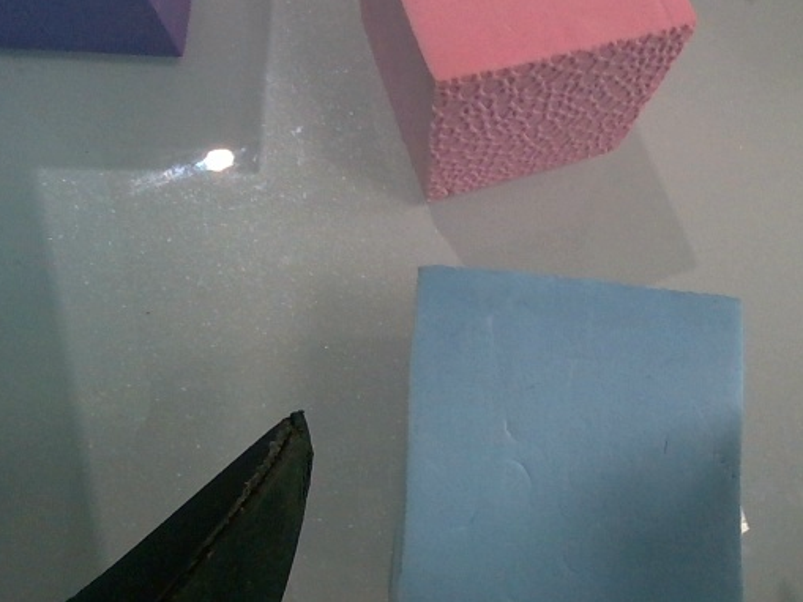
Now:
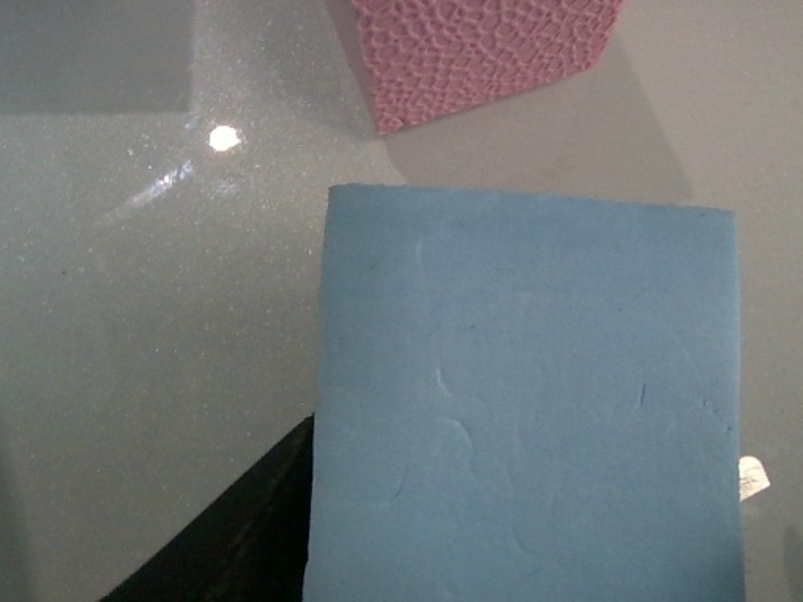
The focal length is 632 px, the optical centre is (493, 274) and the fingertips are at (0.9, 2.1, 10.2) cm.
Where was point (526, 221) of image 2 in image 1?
[575, 301]
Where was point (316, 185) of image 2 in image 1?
[368, 241]
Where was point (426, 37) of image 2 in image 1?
[483, 130]
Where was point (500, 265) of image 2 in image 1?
[555, 337]
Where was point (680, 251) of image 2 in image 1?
[697, 330]
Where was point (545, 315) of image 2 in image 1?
[589, 379]
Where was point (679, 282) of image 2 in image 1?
[696, 355]
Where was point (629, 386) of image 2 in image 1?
[655, 438]
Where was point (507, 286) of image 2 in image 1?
[559, 354]
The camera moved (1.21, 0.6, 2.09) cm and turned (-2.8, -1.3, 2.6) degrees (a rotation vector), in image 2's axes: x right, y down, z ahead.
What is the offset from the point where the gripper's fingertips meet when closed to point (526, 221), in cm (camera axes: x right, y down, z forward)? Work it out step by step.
Match in image 1: (575, 301)
Lens distortion: small
Corrected for the turn = (575, 301) rotated by (2.8, 1.3, -2.6) degrees = (590, 266)
Parallax in x = 590 - 526 = 64 px
Pixels from centre = 590 - 493 = 97 px
Depth = (focal length × move right - pixels from centre × move ahead) / parallax = (632 × 1.21 - 97 × 2.09) / 64 = (764.72 - 202.73) / 64 = 561.99 / 64 = 8.8 cm
Right of the camera = (x - centre x) × depth / focal length = (526 - 493) × 8.8 / 632 = 0.5 cm
Down from the camera = (y - centre y) × depth / focal length = (221 - 274) × 8.8 / 632 = -0.7 cm
From the fingertips = (right, down, depth) - fingertips = (0.5, -0.7, 8.8) - (0.9, 2.1, 10.2) = (-0.4, -2.8, -1.4) cm
Between the fingers? no
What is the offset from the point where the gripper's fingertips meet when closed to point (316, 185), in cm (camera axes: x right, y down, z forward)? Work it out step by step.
Match in image 1: (368, 241)
Lens distortion: small
Corrected for the turn = (368, 241) rotated by (2.8, 1.3, -2.6) degrees = (380, 216)
Parallax in x = 380 - 316 = 64 px
Pixels from centre = 380 - 493 = -113 px
Depth = (focal length × move right - pixels from centre × move ahead) / parallax = (632 × 1.21 - (-113) × 2.09) / 64 = (764.72 - (-236.17)) / 64 = 1000.89 / 64 = 15.6 cm
Right of the camera = (x - centre x) × depth / focal length = (316 - 493) × 15.6 / 632 = -4.4 cm
Down from the camera = (y - centre y) × depth / focal length = (185 - 274) × 15.6 / 632 = -2.2 cm
From the fingertips = (right, down, depth) - fingertips = (-4.4, -2.2, 15.6) - (0.9, 2.1, 10.2) = (-5.3, -4.3, 5.4) cm
Between the fingers? no
